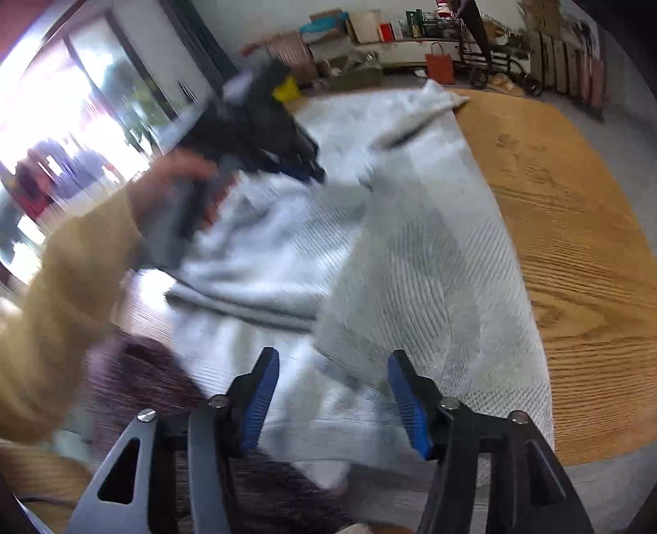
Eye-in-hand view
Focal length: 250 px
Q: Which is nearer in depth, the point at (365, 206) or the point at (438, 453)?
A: The point at (438, 453)
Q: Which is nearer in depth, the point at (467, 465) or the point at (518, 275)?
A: The point at (467, 465)
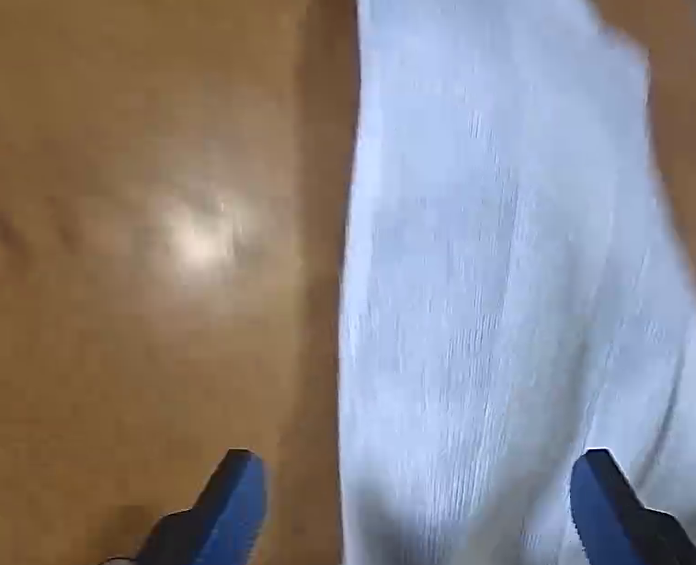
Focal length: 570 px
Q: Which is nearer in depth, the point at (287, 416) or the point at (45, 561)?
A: The point at (45, 561)
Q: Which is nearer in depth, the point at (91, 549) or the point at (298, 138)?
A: The point at (91, 549)
